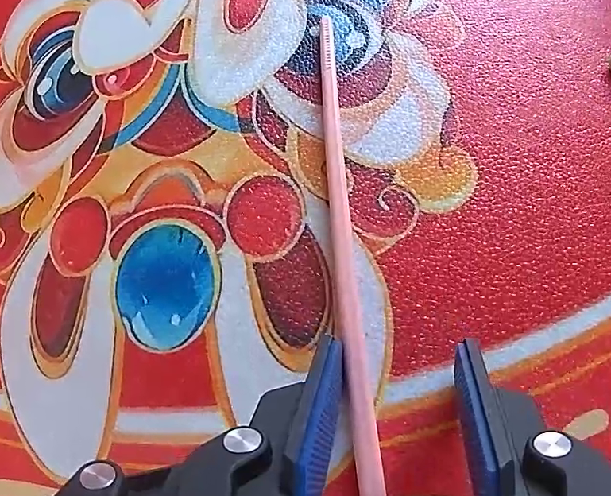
The camera depth at the point at 542,471 is 7.0 cm.
The camera depth at the point at 434,131 is 15.3 cm.
The camera depth at the point at 500,83 is 15.8 cm.
The camera depth at the point at 489,245 is 13.8 cm.
The camera depth at the point at 34,310 is 14.6 cm.
The camera depth at the point at 20,280 is 15.0 cm.
